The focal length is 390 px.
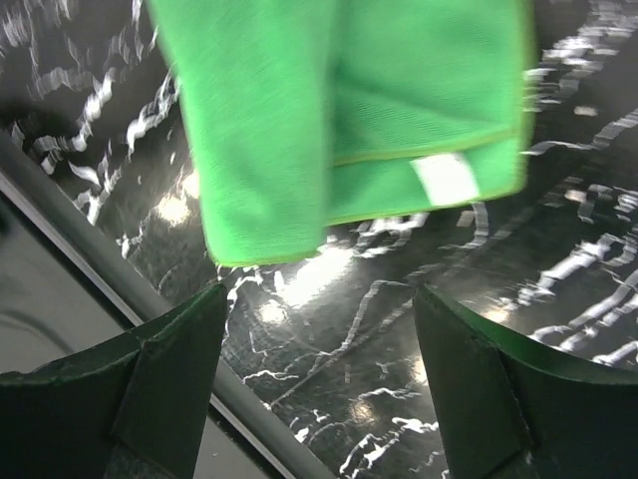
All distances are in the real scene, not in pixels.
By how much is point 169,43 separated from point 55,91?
0.12m

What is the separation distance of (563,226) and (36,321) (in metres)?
0.39

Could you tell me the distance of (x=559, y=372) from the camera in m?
0.07

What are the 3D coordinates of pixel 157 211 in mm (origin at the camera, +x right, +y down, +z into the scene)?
(-117, -23, 274)

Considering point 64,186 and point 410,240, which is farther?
point 64,186

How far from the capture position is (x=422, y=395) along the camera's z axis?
0.28 metres

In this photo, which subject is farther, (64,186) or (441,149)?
(64,186)

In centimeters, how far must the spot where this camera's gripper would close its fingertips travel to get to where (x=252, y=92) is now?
11.6

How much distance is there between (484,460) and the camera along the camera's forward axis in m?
0.09

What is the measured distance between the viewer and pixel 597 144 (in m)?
0.23

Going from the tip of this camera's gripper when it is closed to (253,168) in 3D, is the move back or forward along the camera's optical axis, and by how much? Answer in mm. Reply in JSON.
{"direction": "forward", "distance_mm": 63}

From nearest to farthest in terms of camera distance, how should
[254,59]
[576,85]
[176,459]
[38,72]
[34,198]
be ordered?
[176,459] → [254,59] → [576,85] → [38,72] → [34,198]

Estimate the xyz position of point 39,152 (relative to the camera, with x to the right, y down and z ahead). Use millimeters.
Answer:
(-203, -66, 277)

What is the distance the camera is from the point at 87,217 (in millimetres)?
282

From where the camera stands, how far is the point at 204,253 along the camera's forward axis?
276mm

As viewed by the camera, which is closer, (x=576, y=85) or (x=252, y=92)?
(x=252, y=92)

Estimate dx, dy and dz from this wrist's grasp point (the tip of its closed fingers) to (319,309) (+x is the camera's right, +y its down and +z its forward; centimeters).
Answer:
(-0.1, 2.7, 12.4)

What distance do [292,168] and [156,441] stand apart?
5.91 inches

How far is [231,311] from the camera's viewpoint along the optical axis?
0.929 feet

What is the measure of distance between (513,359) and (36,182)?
1.078 feet

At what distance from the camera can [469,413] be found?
0.09 m

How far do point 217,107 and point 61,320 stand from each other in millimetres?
221

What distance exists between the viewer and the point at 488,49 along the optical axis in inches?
8.56

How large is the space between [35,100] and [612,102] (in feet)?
1.21

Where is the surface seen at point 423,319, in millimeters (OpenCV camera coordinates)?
(36, 27, 138)

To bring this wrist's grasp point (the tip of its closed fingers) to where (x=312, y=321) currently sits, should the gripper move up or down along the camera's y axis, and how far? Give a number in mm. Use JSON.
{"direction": "down", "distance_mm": 36}

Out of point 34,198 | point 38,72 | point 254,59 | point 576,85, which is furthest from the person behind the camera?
point 34,198
